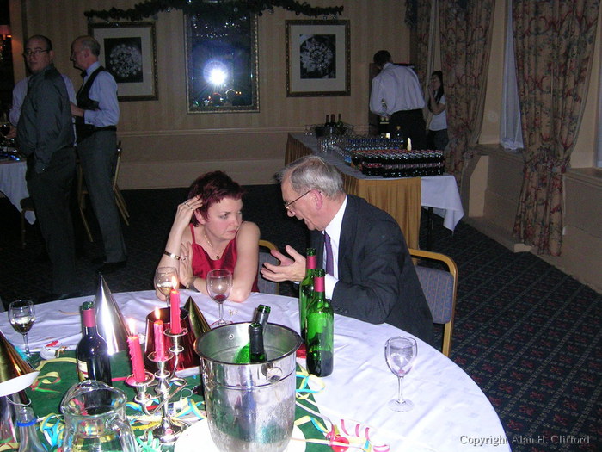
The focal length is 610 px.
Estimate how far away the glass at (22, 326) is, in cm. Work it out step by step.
Edge pixels: (27, 299), (27, 356)
True size ≈ 16.5 cm
Apparent size = 356 - 299 = 57 px
Distance = focal length * true size / apparent size = 610 * 16.5 / 57 = 176.6 cm
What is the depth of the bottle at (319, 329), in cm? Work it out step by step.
Edge pixels: (320, 268), (320, 377)
True size ≈ 29.2 cm
Apparent size = 377 - 268 = 109 px
Distance = focal length * true size / apparent size = 610 * 29.2 / 109 = 163.4 cm
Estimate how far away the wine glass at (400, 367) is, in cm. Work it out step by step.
Edge pixels: (400, 336), (400, 412)
True size ≈ 18.5 cm
Apparent size = 412 - 336 = 76 px
Distance = focal length * true size / apparent size = 610 * 18.5 / 76 = 148.5 cm
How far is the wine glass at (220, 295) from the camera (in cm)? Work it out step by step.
Edge pixels: (219, 269), (219, 326)
True size ≈ 18.5 cm
Apparent size = 326 - 269 = 57 px
Distance = focal length * true size / apparent size = 610 * 18.5 / 57 = 198.0 cm
